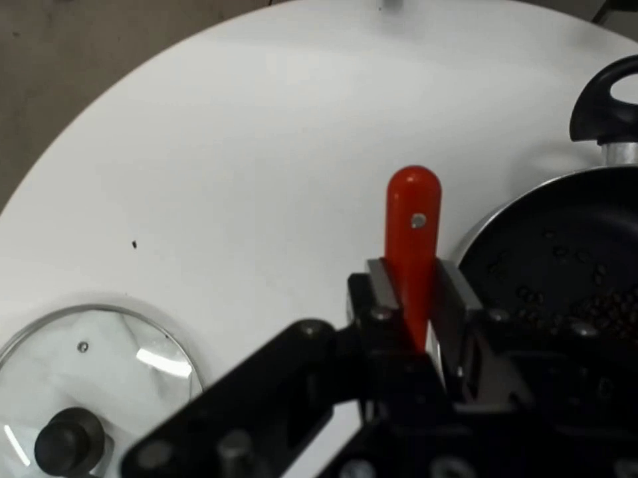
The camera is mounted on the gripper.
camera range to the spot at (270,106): 47.3 cm
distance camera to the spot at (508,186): 43.7 cm
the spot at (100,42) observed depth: 133.2 cm
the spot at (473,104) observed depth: 44.4 cm
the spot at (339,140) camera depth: 46.2 cm
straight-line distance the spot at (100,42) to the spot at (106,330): 113.4 cm
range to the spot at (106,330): 47.2 cm
